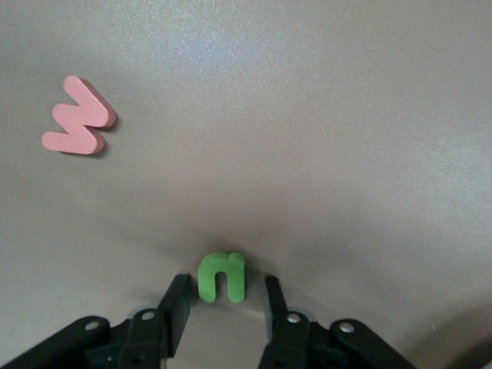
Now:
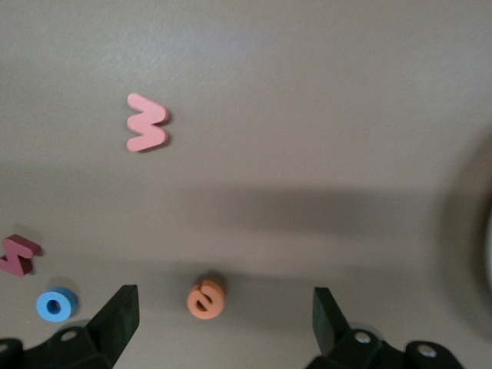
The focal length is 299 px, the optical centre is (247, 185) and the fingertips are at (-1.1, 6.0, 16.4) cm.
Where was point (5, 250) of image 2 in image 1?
out of view
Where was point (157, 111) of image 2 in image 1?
[98, 112]
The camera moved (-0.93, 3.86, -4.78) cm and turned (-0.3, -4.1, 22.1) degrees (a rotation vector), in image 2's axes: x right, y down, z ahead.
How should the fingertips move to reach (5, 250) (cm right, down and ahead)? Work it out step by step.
Same point in image 1: out of view, so can't triangulate
Depth by eye ~ 20.1 cm
Right of the camera ~ -16.5 cm
Down from the camera ~ 4.5 cm
From the fingertips = (right, down, depth) - fingertips = (-16.5, 4.5, 20.1) - (-1.1, 6.0, 16.4) = (-15.4, -1.5, 3.7) cm
Between the fingers? no
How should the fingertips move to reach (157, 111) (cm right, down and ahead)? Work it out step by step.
Same point in image 1: (98, 112)
Lens distortion: small
Corrected for the turn = (98, 112) rotated by (0.3, 4.1, -22.1) degrees = (107, 168)
Parallax in y = 168 - 111 = 57 px
Pixels from centre = 168 - 185 = -17 px
Depth = (focal length * move down - pixels from centre * move ahead) / parallax = (299 * 3.86 - (-17) * (-4.78)) / 57 = (1154.14 - 81.26) / 57 = 1072.88 / 57 = 18.8 cm
Right of the camera = (x - centre x) * depth / focal length = (157 - 247) * 18.8 / 299 = -5.7 cm
Down from the camera = (y - centre y) * depth / focal length = (111 - 185) * 18.8 / 299 = -4.7 cm
From the fingertips = (right, down, depth) - fingertips = (-5.7, -4.7, 18.8) - (-1.1, 6.0, 16.4) = (-4.6, -10.7, 2.4) cm
Between the fingers? no
